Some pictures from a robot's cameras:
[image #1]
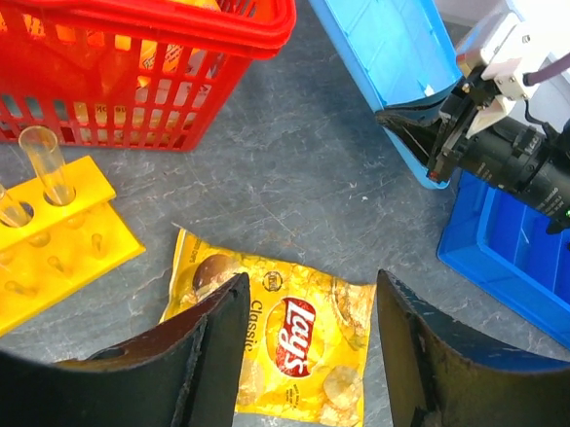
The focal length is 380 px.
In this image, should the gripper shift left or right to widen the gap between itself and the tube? Right.
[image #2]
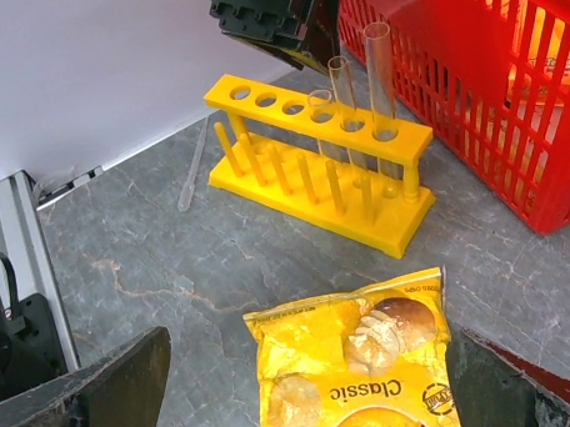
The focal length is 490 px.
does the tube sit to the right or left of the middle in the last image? Right.
